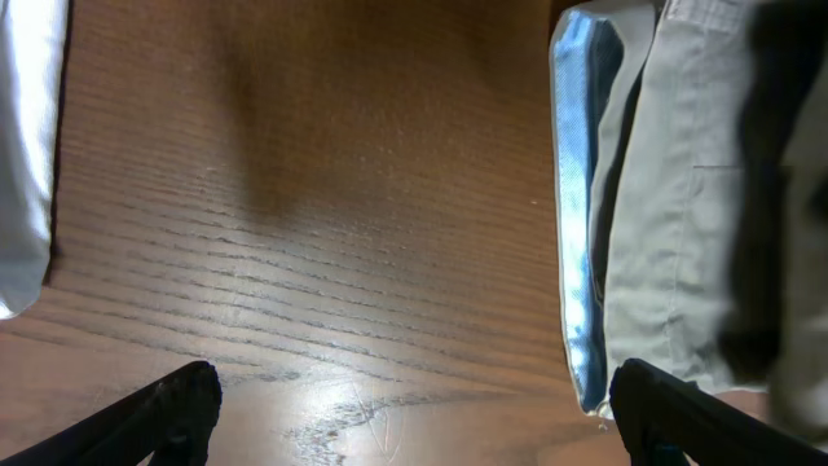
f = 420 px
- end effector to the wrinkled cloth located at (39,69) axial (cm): 8
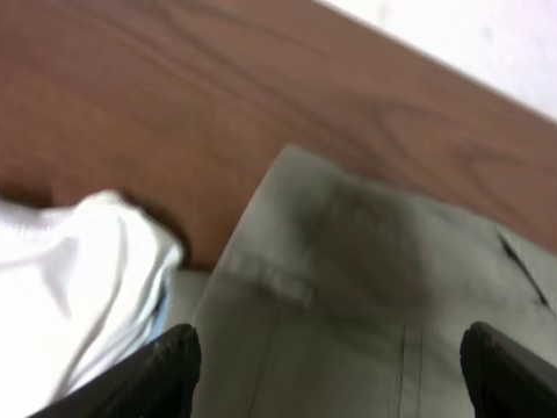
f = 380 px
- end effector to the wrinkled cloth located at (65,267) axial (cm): 7
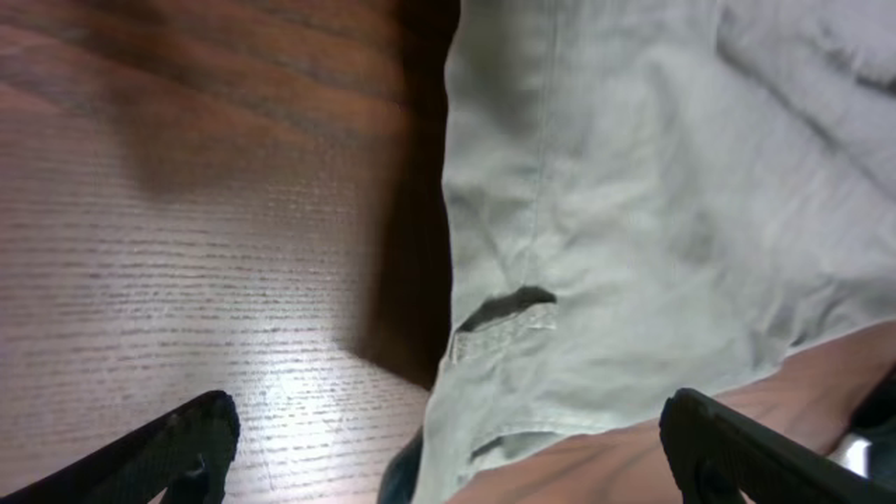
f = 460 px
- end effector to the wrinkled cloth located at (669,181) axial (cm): 17
